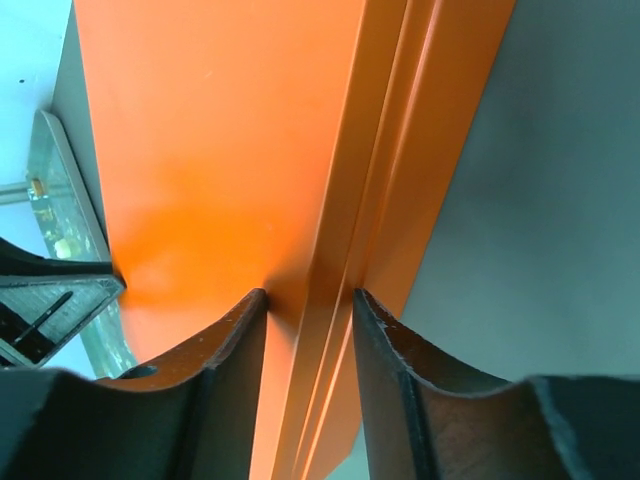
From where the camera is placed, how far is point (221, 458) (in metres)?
0.075

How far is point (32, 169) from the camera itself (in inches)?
26.77

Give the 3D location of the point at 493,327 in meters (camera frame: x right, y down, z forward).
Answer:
(0.075, 0.036, 0.169)

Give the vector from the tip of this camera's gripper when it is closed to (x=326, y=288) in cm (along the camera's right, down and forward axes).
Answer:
(0.6, -0.5, -2.0)

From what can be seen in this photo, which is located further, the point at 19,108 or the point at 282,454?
the point at 19,108

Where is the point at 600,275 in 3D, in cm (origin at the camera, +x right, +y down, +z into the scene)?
(9.9, 1.1, 13.6)

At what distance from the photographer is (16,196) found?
0.734 meters

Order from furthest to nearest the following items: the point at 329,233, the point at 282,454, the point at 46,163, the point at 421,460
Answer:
the point at 46,163 > the point at 282,454 > the point at 329,233 > the point at 421,460

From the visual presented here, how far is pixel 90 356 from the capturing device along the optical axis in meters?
0.741

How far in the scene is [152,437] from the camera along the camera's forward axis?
51 mm

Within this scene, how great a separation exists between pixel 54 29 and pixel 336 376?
49.7 cm

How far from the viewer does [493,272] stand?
16.3cm

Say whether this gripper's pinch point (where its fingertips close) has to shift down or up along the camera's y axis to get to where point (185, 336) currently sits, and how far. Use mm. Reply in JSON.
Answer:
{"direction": "down", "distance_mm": 32}

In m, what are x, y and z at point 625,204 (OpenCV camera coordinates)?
(0.100, -0.013, 0.126)

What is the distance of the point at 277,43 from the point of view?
0.109 m

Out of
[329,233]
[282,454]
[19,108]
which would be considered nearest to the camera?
[329,233]

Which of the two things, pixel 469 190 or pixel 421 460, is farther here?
pixel 469 190

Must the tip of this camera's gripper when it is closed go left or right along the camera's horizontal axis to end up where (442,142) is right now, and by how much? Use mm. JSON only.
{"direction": "right", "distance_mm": 47}

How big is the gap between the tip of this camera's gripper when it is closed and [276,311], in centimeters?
1.5

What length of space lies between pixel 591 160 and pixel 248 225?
0.119m

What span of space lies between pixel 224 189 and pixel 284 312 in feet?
0.170

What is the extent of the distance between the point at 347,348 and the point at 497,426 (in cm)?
11.5

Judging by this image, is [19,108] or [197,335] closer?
[197,335]

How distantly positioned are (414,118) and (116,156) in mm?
183

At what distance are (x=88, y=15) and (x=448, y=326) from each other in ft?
0.767

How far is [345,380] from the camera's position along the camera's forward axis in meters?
0.165

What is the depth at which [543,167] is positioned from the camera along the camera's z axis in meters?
0.140
